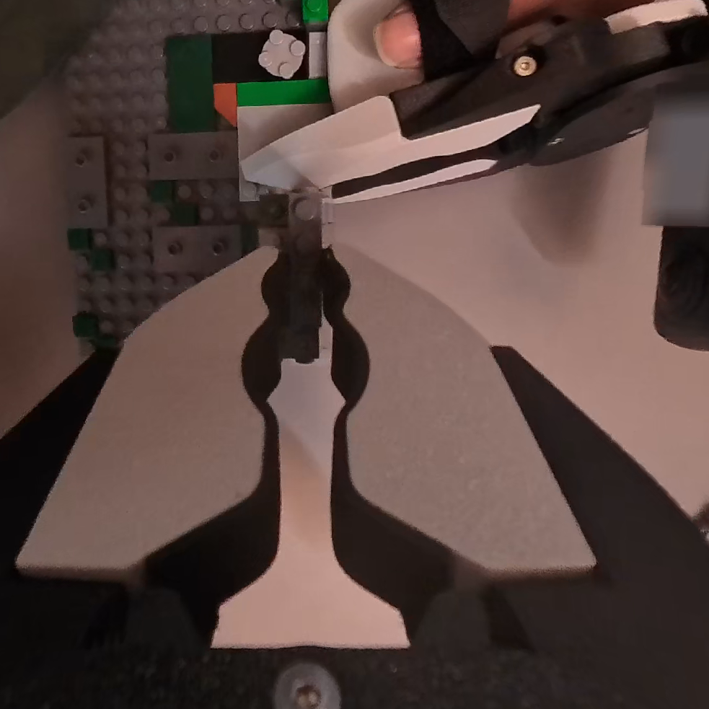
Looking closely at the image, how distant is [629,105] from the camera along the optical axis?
0.17m

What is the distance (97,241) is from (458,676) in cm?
20.0

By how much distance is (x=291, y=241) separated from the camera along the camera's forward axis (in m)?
0.14

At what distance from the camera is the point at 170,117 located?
197 mm

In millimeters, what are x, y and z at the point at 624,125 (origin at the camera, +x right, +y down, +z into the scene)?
(90, -80, 198)

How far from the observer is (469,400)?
0.09 metres

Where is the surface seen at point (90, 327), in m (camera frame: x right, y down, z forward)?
(-0.103, -0.012, 0.216)

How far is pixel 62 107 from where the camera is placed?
21.9cm

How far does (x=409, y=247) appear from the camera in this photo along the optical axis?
25.4cm

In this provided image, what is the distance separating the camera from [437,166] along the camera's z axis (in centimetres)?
20.4

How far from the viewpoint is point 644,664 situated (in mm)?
62

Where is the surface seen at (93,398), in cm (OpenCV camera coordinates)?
(-3.9, 0.6, 8.4)

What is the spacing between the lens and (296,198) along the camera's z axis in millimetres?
141
